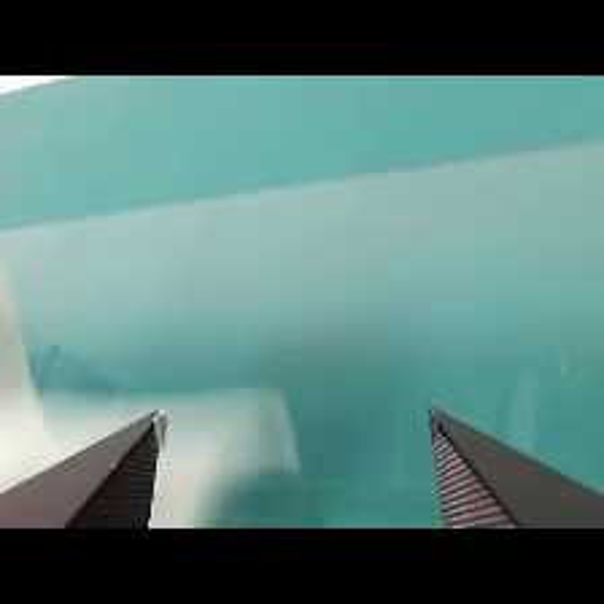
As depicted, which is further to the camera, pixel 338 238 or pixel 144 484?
pixel 338 238

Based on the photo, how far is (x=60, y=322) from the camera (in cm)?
75.7

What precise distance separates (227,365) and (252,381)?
36 mm

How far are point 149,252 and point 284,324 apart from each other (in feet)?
0.737

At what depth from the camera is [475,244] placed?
1.949ft

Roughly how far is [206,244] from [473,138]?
0.314m

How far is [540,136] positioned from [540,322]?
0.678 feet

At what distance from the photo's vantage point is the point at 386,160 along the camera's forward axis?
0.679 meters

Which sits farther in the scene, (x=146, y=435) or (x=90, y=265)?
(x=90, y=265)

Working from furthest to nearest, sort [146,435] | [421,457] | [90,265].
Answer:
[90,265], [421,457], [146,435]

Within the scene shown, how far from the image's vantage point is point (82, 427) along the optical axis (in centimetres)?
66.3

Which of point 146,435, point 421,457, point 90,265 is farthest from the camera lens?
point 90,265

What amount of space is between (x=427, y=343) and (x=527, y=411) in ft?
0.341

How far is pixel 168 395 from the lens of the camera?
0.642m

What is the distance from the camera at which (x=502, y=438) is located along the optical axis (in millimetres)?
498

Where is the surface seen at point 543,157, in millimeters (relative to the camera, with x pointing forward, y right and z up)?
(610, 277, 175)

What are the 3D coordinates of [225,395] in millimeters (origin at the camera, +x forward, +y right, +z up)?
(616, -37, -59)

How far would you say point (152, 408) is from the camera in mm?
641

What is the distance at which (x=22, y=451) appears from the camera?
68.0cm

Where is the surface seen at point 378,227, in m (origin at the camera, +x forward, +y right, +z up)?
(0.648, 0.122, 0.113)

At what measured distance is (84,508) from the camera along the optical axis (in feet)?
0.390

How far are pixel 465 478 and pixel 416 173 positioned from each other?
0.564 metres

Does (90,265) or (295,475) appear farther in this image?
(90,265)
